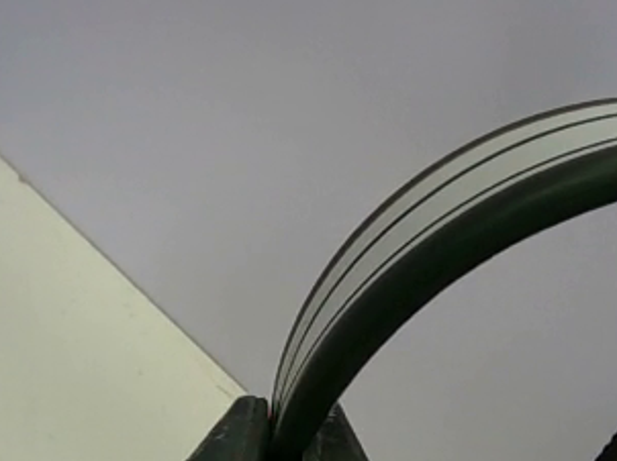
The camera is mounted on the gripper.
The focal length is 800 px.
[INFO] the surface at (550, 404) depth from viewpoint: 24.4 in
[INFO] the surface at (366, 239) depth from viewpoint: 5.7 in
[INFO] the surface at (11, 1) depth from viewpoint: 28.2 in
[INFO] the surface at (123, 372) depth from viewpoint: 28.0 in
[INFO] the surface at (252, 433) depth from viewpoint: 4.8 in
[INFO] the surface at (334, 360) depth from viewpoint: 4.5 in
